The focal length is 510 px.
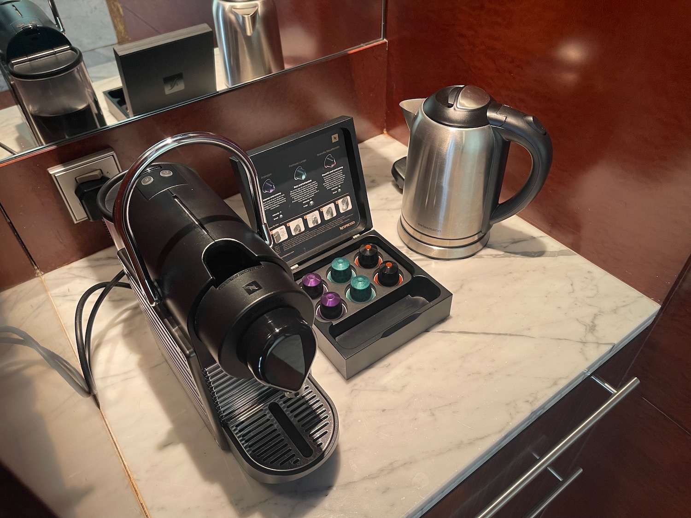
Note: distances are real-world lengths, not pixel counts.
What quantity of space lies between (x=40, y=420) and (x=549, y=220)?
2.47 ft

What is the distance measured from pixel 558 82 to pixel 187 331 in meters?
0.60

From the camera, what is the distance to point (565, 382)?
25.8 inches

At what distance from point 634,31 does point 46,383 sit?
72cm

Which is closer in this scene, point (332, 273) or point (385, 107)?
point (332, 273)

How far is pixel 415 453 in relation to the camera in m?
0.59

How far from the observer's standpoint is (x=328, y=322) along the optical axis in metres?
0.67

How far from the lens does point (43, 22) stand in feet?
2.23

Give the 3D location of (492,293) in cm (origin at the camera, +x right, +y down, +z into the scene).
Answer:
(22, 5, 77)

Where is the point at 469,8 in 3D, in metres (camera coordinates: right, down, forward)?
(0.19, -0.39, 0.79)

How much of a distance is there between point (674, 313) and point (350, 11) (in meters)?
0.73

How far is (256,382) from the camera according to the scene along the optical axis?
0.54 metres

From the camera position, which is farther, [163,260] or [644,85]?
[644,85]

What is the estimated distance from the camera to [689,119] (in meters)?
0.60

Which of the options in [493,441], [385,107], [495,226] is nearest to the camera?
[493,441]

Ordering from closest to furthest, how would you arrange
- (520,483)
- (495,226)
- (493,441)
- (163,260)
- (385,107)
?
(163,260), (493,441), (520,483), (495,226), (385,107)

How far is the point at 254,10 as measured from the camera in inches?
32.7

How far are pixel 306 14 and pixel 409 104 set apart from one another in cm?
30

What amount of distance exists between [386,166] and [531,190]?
1.18ft

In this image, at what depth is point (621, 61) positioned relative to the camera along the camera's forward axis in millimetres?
636

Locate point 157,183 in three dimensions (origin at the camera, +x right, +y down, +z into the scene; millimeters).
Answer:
(-194, -77, 526)

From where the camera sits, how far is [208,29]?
30.3 inches

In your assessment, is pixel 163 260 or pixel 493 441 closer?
pixel 163 260
